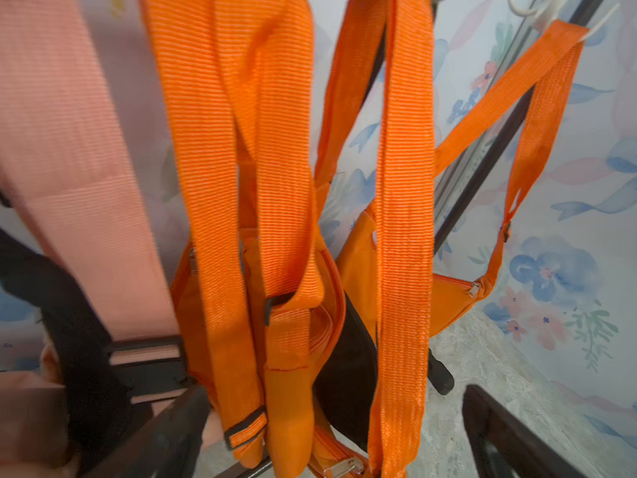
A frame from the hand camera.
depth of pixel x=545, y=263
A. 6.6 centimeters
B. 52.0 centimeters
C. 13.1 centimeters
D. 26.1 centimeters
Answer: B
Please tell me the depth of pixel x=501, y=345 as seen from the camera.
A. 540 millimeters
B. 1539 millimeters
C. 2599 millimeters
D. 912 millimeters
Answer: A
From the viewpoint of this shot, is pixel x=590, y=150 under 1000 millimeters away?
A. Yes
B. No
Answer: A
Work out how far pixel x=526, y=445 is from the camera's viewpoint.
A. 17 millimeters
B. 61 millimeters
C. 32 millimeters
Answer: B
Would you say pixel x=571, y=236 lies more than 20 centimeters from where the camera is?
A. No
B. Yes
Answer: B
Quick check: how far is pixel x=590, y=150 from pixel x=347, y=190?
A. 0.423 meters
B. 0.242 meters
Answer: A
